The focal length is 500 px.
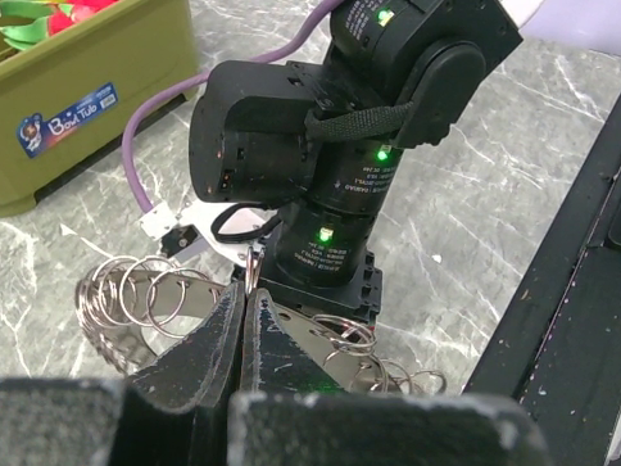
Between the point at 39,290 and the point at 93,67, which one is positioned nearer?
the point at 39,290

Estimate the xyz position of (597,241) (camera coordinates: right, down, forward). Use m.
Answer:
(0.264, 0.008, 0.482)

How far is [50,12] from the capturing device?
1.827ft

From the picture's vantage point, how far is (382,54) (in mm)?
238

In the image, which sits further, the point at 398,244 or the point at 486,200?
the point at 486,200

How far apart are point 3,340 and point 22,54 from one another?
0.870 ft

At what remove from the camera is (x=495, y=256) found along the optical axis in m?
0.479

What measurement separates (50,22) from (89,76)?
86mm

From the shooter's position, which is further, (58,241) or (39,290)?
(58,241)

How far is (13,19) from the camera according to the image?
615 millimetres

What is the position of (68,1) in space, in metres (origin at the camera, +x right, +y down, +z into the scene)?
(-0.262, -0.251, 0.523)

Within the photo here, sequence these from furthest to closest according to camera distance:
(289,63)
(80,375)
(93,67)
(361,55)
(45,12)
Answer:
(45,12), (93,67), (80,375), (289,63), (361,55)

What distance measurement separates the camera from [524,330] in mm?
431

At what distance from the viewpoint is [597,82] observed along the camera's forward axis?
2.116ft

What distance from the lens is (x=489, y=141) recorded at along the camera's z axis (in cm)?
58.4

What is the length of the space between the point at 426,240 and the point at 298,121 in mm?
278

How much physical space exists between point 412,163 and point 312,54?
263 mm

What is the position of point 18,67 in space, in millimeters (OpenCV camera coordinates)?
(-269, -153, 441)

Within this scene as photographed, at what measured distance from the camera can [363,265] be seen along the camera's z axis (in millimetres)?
356

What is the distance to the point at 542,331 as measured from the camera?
0.429 m

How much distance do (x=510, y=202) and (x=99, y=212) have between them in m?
0.434

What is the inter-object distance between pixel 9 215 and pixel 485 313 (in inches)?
19.94

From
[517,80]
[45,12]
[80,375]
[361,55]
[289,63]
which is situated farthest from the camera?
[517,80]
